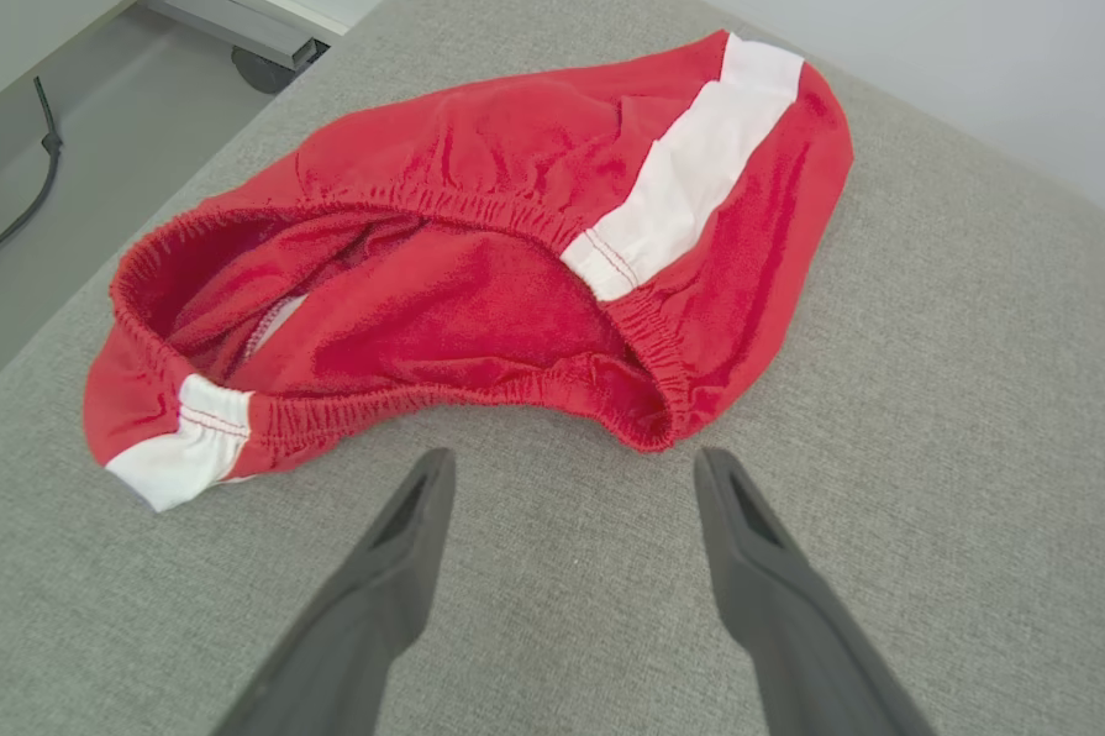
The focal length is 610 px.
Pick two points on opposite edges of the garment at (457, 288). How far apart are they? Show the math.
True span ≈ 26.9 cm
Endpoints: (92, 365), (831, 211)
Span in the image = √((831 − 92)² + (365 − 211)²) = 755 px
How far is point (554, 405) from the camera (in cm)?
19.5
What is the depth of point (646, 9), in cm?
32.9
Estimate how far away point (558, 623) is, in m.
0.189
